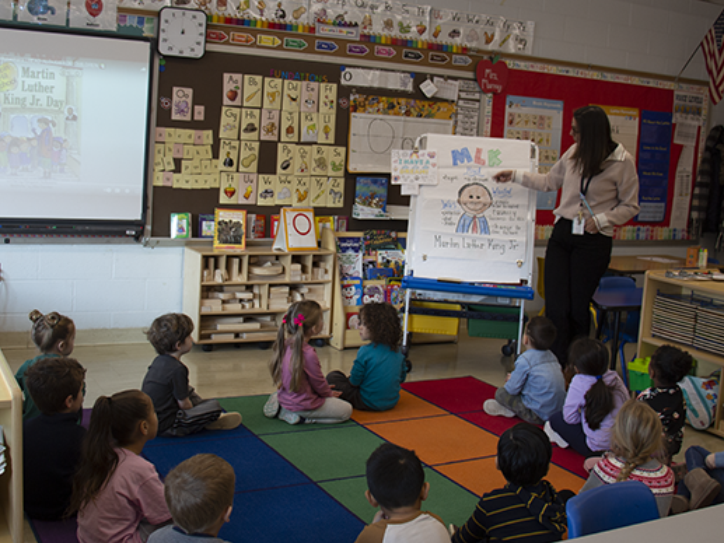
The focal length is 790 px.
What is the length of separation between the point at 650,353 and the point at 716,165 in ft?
11.4

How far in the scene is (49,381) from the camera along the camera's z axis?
8.93 feet

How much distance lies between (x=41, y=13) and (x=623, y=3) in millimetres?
4894

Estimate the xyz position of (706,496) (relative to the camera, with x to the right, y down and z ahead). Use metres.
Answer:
(1.36, 0.89, 3.12)

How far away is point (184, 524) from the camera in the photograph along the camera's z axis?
6.60ft

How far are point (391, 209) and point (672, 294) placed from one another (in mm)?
2229

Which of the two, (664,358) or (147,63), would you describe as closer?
(664,358)

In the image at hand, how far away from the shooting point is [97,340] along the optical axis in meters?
5.41

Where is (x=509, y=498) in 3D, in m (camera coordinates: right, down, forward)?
(0.45, 0.69, 2.41)

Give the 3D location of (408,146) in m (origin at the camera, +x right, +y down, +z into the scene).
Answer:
(0.36, -0.99, 6.16)

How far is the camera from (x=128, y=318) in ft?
18.1

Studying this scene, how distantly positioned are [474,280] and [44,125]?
298cm

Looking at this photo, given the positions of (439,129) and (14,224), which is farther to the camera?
(439,129)

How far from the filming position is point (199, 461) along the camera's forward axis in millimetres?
2086

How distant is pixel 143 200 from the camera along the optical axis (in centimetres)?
535

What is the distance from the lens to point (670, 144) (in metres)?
7.47

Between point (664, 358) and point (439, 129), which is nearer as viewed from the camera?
point (664, 358)

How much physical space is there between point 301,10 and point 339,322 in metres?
2.29

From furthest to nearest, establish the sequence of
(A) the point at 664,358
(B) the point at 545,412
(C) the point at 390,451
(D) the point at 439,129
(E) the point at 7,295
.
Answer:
(D) the point at 439,129, (E) the point at 7,295, (B) the point at 545,412, (A) the point at 664,358, (C) the point at 390,451

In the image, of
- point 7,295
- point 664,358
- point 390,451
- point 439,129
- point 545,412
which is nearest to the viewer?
point 390,451

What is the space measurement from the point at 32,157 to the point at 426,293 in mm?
2748

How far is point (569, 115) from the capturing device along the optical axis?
22.4 ft

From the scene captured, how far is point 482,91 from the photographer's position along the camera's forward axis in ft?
21.0
